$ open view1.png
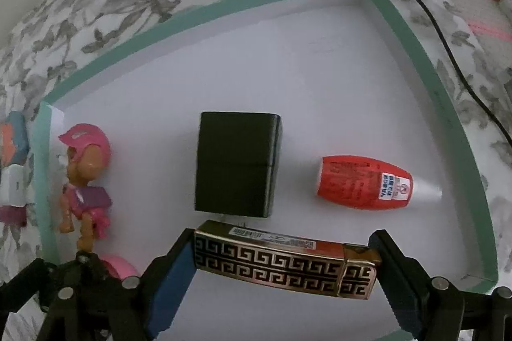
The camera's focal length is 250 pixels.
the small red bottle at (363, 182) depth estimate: 12.4cm
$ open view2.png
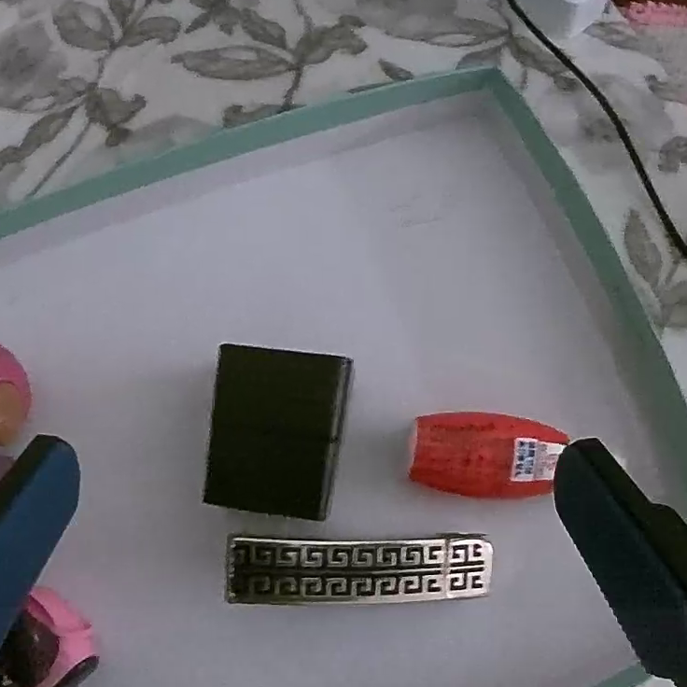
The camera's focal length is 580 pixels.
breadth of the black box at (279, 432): 4.0cm
